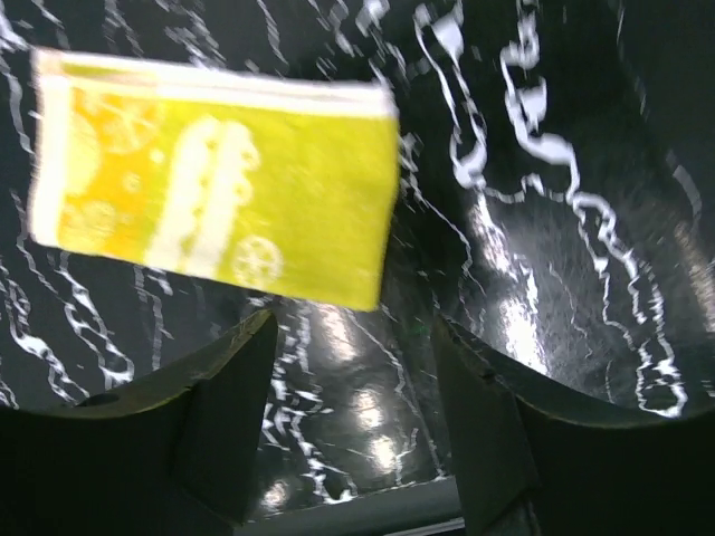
- What's the depth to the surface at (549, 162), in inches?
- ~9.2 inches.
- Find the depth of the surface at (514, 405). Measure in inches.
- ~3.0 inches.
- depth of the yellow towel at (217, 179) relative to the surface at (658, 160), how much more
Measure in inches.
- ~1.5 inches.
